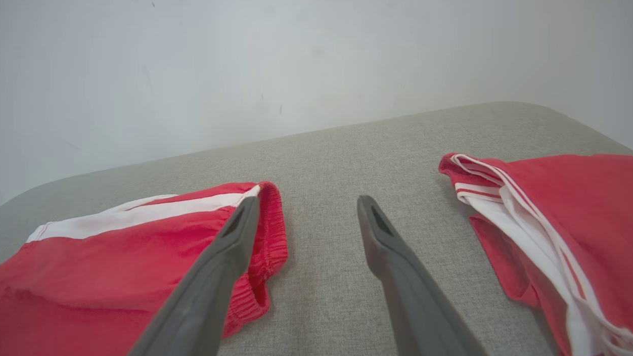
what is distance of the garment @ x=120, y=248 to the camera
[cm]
Depth: 22.0 centimeters.

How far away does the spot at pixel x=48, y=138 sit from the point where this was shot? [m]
Looks like 0.591 meters.

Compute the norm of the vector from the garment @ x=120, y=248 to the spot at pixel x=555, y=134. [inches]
My estimate is 18.8 inches.

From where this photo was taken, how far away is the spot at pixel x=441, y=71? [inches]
Somewhere near 18.9 inches.

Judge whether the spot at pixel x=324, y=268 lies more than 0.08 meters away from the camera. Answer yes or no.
yes

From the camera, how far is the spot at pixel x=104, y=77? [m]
Around 0.503 meters.

